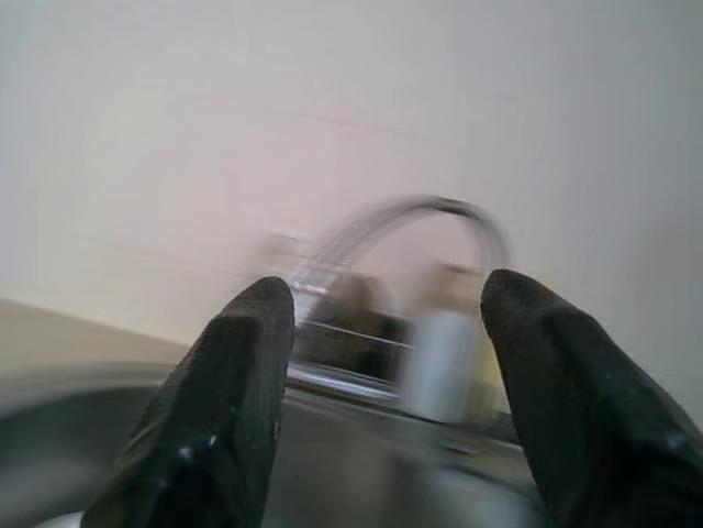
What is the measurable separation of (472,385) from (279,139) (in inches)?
15.49

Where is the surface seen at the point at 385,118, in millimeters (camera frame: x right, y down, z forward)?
(43, -186, 597)

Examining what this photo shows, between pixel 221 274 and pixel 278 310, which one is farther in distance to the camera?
pixel 221 274

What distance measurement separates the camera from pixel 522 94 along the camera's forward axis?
595mm

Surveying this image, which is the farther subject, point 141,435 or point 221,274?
point 221,274

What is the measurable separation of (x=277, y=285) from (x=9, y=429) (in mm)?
356

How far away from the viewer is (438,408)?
49.9cm

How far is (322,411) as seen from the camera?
477 mm

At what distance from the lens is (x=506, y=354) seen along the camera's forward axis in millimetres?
90

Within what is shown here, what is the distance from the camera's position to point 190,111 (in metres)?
0.607

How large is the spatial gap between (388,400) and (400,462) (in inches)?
3.56

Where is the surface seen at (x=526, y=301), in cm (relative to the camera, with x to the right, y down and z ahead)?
(3.3, 0.8, 8.4)

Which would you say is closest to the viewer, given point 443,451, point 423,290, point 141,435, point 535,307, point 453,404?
point 141,435

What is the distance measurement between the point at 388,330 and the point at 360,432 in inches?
4.68

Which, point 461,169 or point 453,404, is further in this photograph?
point 461,169

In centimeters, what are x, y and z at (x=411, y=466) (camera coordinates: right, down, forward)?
(5.4, 19.4, 41.1)

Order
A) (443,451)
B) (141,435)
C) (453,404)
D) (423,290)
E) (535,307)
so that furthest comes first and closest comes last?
(423,290) → (453,404) → (443,451) → (535,307) → (141,435)

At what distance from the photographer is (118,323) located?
1.943 ft

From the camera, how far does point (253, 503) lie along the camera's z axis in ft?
0.222

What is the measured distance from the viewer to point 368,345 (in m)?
0.506

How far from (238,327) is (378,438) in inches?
16.28

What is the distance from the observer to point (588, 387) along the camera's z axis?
2.42 inches
